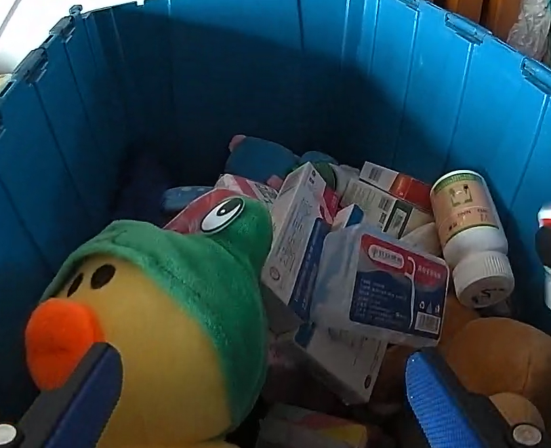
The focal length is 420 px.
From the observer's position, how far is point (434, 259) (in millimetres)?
244

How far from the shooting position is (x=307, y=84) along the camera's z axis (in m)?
0.556

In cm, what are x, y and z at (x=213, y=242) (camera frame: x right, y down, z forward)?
(-2.7, 0.8, 17.9)

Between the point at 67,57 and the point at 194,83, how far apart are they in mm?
204

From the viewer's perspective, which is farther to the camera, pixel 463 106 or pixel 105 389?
pixel 463 106

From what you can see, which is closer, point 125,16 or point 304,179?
point 304,179

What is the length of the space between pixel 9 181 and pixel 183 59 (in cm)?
34.6

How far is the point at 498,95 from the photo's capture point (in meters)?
0.297

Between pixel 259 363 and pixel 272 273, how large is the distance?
0.064 m

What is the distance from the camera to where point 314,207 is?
0.937ft

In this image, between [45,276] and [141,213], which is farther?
[141,213]

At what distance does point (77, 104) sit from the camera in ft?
1.173

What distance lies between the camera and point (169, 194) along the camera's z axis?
41.6 cm

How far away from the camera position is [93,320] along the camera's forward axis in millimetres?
143

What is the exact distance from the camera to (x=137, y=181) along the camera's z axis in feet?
1.431

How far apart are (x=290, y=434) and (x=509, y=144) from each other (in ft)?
0.895

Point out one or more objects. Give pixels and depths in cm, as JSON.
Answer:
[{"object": "brown bear plush", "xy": [512, 361], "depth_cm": 17.8}, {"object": "blue plastic bin", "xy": [194, 63], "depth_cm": 50.7}, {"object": "yellow duck plush", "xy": [160, 334], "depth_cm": 14.3}, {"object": "green-labelled bottle", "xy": [468, 226], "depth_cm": 27.8}]

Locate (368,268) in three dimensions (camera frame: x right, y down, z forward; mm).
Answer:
(49, 23, 216)
